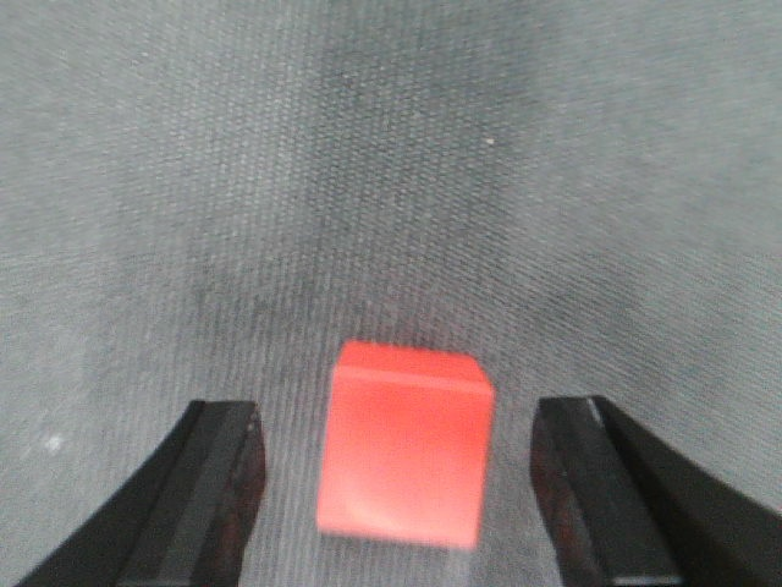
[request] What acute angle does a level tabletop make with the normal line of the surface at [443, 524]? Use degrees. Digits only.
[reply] 88
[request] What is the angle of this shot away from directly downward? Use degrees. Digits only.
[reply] 5
